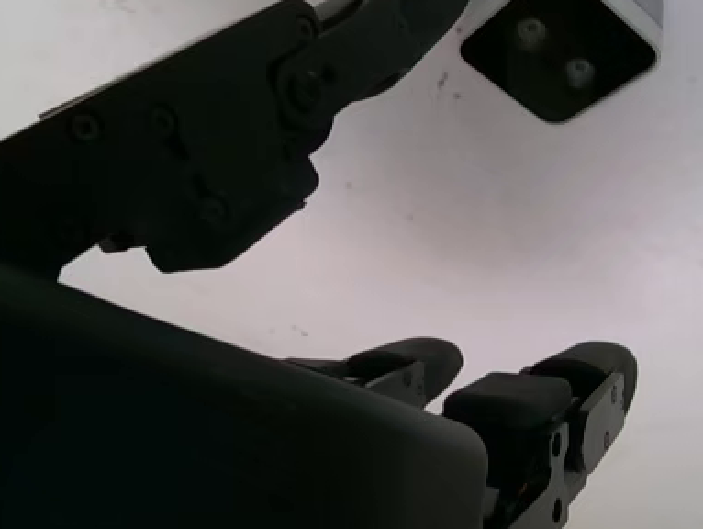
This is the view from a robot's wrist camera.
Let me check the distance from the spot at pixel (680,46) to the spot at pixel (601,528). In centimeters, please. Leave out the unit. 56.8
Give an estimate of the distance between the spot at pixel (421,67) and the spot at pixel (511,320). In centimeters, please. Leave out the unit. 16.9
Could you tell me how far apart the spot at pixel (373,329) and the spot at pixel (661,129) really are, in centimeters? Leave out the unit. 22.5
Camera distance of the spot at pixel (511,320), in centimeters? Leave out the unit. 36.4
